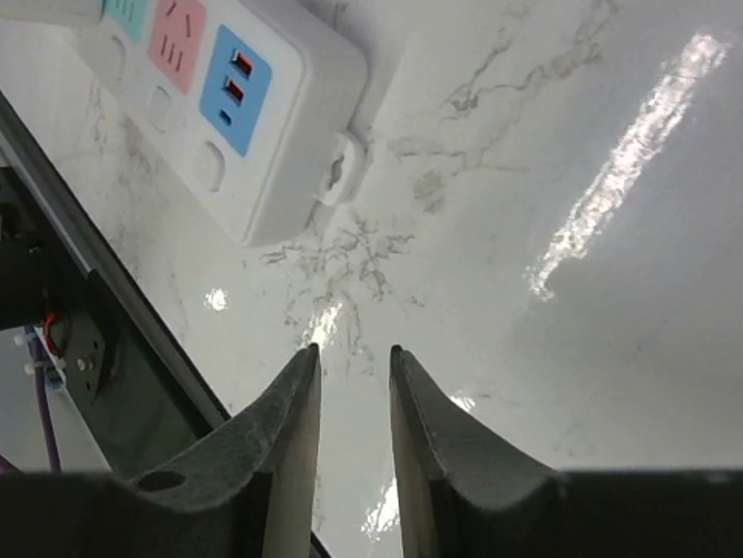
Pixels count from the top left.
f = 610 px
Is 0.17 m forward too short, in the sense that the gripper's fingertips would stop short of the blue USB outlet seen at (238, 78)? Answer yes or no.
no
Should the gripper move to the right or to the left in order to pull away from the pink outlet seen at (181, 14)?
right
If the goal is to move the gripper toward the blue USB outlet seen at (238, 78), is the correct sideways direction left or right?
left
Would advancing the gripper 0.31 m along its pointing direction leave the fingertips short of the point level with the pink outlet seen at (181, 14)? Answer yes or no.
no
